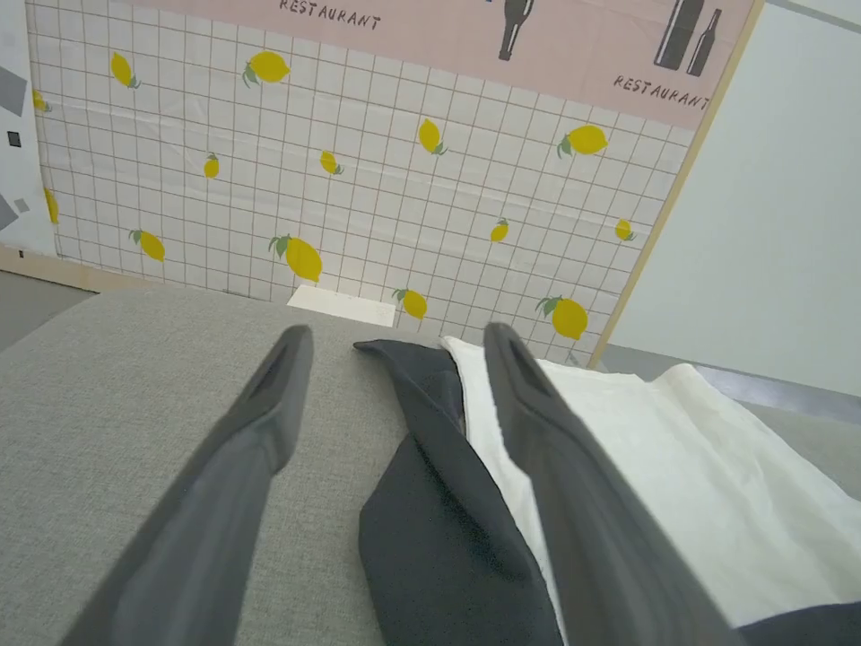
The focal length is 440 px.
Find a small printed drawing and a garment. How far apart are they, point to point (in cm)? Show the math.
Small printed drawing: at (304, 261), depth ≈ 98.7 cm
Garment: at (456, 584), depth ≈ 22.2 cm
Difference across the image ≈ 32.0 cm
Depth difference = 98.7 - 22.2 = 76.5 cm
Distance = √(difference across the image² + depth difference²) = √(32.0² + 76.5²) = 82.9 cm
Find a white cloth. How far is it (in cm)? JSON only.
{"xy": [787, 545], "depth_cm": 27.9}
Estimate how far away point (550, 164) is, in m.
0.844
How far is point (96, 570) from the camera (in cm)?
20.1
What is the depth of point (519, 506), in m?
0.266
